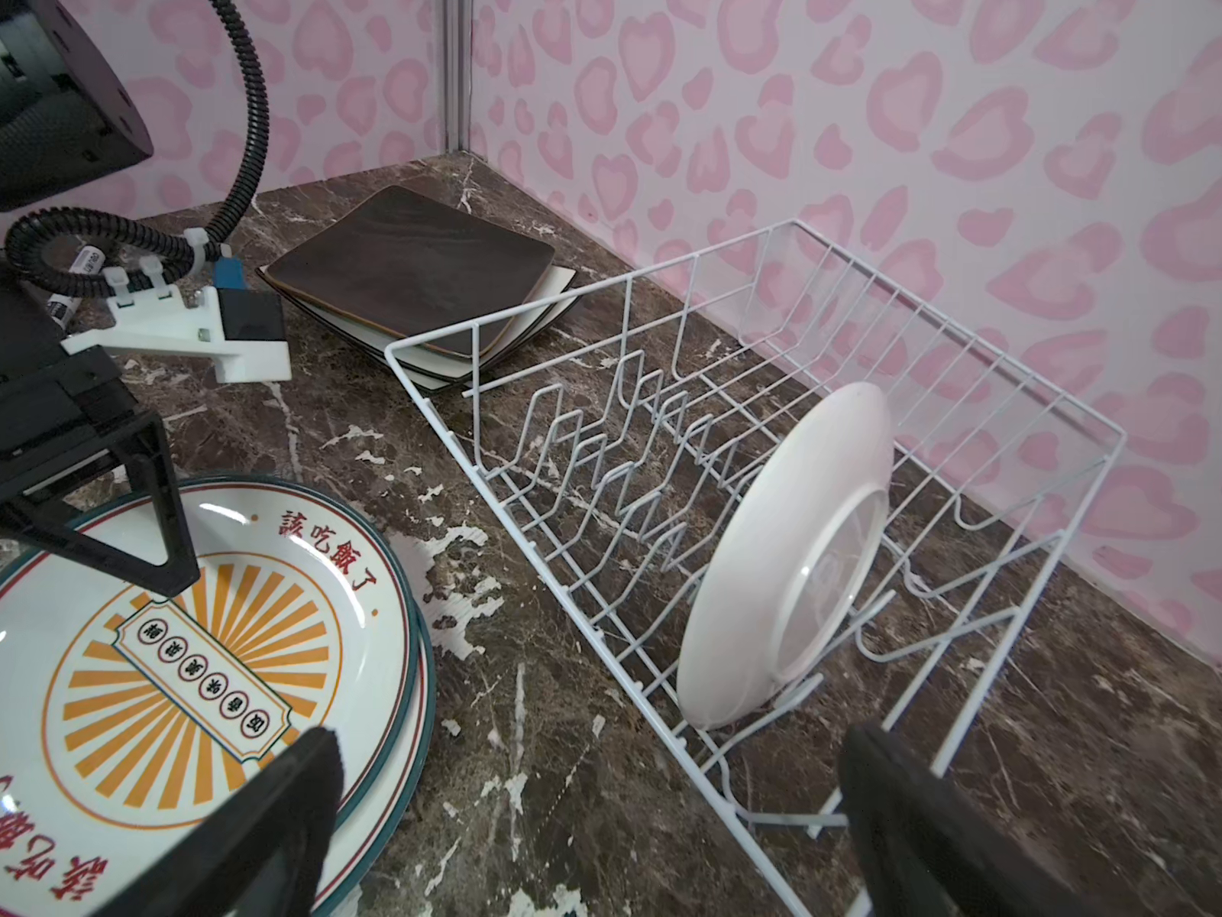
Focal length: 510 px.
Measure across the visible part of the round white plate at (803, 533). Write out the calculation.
Physical size ≈ 18.1 cm
Opposite edges: (708, 728), (877, 388)
Size in the image = √((877 − 708)² + (728 − 388)²) = 380 px
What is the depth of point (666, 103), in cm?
56.4
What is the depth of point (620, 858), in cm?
27.1
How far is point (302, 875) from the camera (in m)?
0.084
